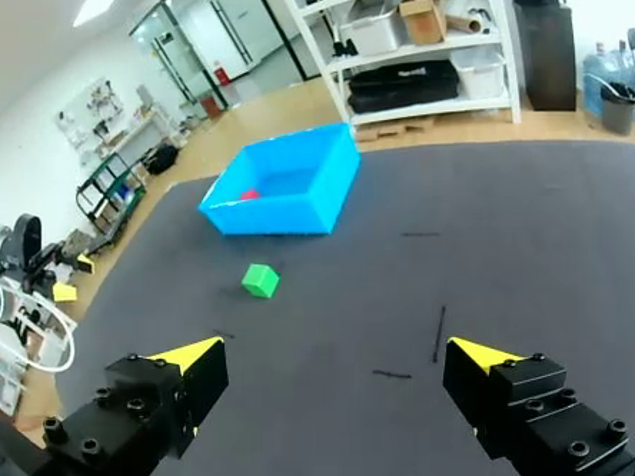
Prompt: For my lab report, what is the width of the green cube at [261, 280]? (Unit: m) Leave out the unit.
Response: 0.046

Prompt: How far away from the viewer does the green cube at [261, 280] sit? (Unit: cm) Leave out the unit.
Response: 35.8

